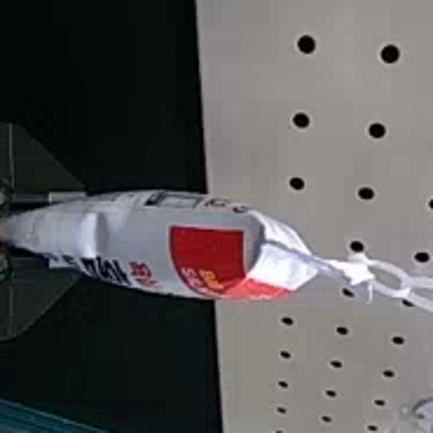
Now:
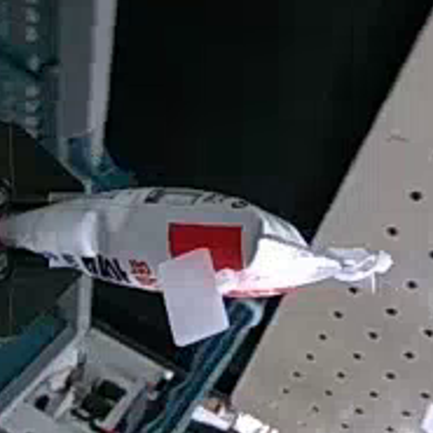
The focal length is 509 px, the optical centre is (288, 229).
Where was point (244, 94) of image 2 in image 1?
hidden
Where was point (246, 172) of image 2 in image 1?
[126, 299]
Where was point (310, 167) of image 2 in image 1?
hidden
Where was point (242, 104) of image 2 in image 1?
hidden
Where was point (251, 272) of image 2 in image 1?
moved
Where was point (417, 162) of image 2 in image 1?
hidden
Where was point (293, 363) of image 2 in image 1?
out of view
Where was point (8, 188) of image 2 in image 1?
on the gripper
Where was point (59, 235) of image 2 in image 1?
moved
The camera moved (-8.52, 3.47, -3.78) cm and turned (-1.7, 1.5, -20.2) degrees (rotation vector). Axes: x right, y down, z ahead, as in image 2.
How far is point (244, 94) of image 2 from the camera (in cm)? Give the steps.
Same point in image 1: hidden, so can't triangulate
Estimated depth ≈ 31.1 cm
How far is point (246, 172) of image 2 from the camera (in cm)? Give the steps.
Same point in image 1: (126, 299)
Lens distortion: small
Corrected for the turn = (126, 299) rotated by (1.7, -1.5, 20.2) degrees = (100, 222)
Shift in x = 100 − 246 = -146 px
Pixels from centre = 100 − 288 = -188 px
Depth = (focal length × move right − pixels from centre × move ahead) ÷ shift = (509 × (-8.52) − (-188) × (-3.78)) ÷ (-146) = (-4336.68 − 710.64) ÷ (-146) = -5047.32 ÷ (-146) = 34.6 cm
